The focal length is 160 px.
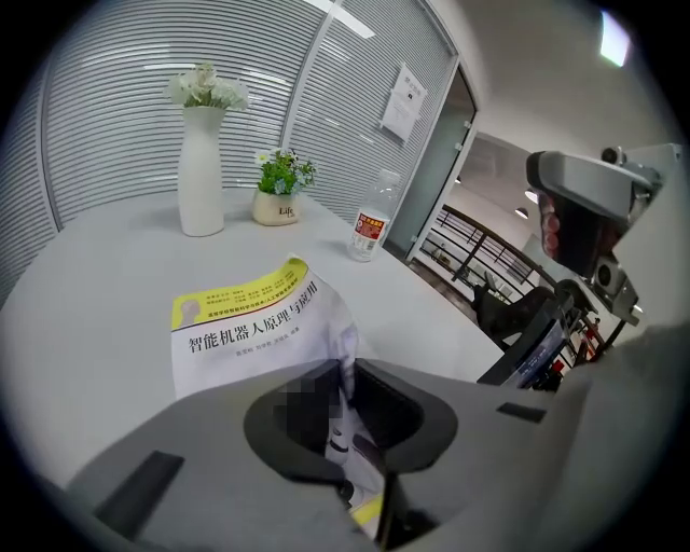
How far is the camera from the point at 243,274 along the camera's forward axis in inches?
8.80

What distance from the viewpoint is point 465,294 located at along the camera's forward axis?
197.4cm

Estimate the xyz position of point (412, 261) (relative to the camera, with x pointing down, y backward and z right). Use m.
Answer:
(-0.252, -2.440, 1.043)

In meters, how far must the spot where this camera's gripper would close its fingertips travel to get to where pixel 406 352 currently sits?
0.127

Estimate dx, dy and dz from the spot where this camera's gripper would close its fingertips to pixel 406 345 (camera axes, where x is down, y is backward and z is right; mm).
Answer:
(42, -101, 78)

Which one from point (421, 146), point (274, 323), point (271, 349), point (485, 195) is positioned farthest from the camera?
point (485, 195)

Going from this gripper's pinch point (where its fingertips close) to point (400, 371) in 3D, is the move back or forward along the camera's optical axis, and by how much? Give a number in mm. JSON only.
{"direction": "back", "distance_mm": 26}

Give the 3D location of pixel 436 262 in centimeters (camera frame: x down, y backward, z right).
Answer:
(-24.0, -241.4, 144.9)

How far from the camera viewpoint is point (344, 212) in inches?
44.52

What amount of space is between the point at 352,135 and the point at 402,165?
581 millimetres

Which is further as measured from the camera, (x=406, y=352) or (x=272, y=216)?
(x=272, y=216)

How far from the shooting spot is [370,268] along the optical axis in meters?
0.348

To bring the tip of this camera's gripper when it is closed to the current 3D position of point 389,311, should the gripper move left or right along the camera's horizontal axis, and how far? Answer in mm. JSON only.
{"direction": "right", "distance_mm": 64}

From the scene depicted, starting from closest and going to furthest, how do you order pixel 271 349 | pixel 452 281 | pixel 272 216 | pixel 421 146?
pixel 271 349, pixel 272 216, pixel 421 146, pixel 452 281

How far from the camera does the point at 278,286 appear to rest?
0.209m

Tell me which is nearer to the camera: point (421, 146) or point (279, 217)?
point (279, 217)

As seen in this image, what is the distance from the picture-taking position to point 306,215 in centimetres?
51.2

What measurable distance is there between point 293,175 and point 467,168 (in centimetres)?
558.7

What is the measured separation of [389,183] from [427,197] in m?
2.193

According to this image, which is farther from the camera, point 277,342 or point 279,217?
point 279,217

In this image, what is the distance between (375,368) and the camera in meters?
0.090

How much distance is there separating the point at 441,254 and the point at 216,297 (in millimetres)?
2764

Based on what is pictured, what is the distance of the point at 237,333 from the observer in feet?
0.466

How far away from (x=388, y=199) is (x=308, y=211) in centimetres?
34.1

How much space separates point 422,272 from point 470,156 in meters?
4.174

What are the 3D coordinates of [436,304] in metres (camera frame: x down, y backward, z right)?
(0.057, -0.314, 0.190)

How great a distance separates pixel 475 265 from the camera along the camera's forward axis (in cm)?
201.5
